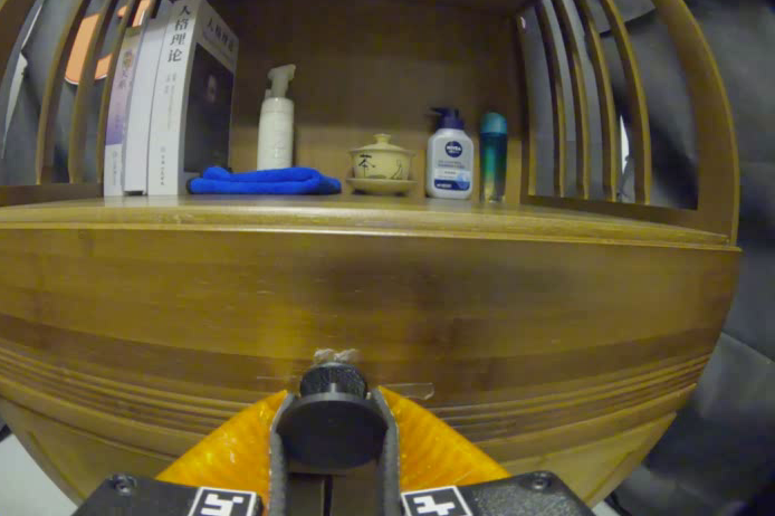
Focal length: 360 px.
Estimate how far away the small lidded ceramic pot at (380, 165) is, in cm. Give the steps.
Real span ≈ 7.0 cm
Edges: (352, 163), (411, 166)
Span in pixels = √((411 − 352)² + (166 − 163)²) = 59 px
Distance = focal length × real span ÷ span in pixels = 360 × 7.0 ÷ 59 = 42.7 cm
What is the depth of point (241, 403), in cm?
14.5
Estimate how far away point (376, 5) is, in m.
0.419
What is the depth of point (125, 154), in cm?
32.0
